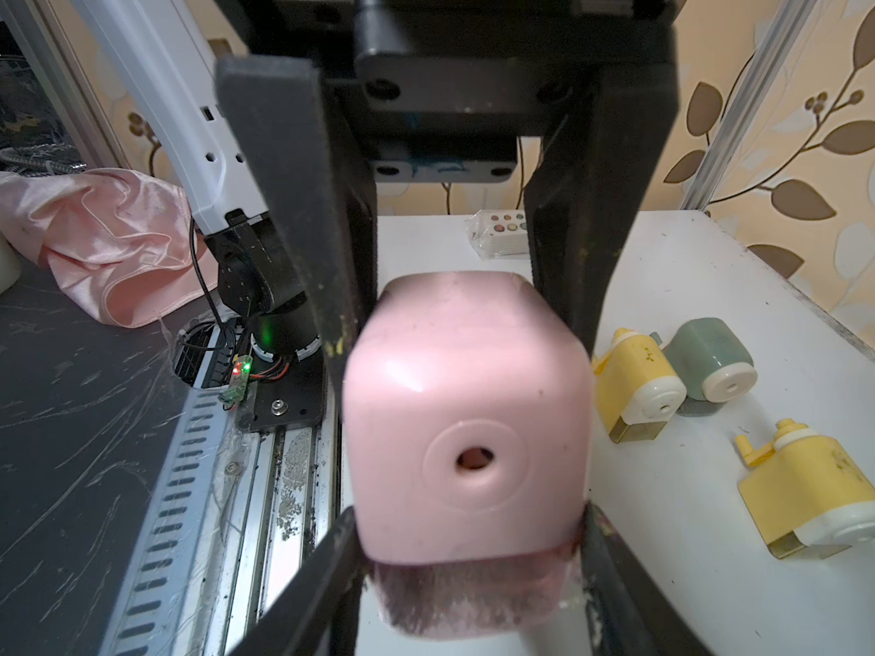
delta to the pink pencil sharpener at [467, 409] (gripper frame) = Left: 0.2 centimetres, up: 4.2 centimetres and back: 0.6 centimetres
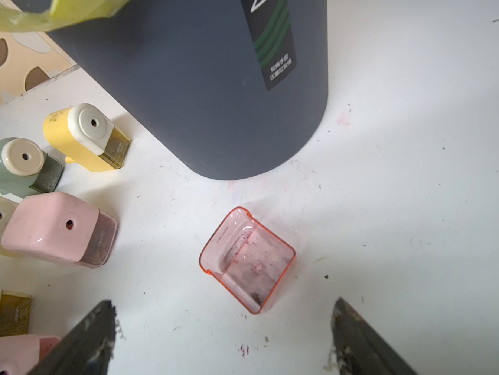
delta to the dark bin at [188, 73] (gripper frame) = Left: 2.2 centimetres, up: 7.3 centimetres and forward: 9.5 centimetres
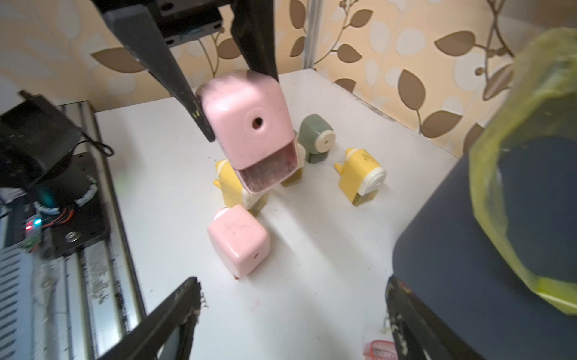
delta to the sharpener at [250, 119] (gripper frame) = Left: 3.0 centimetres, up: 6.0 centimetres and forward: 7.1 centimetres
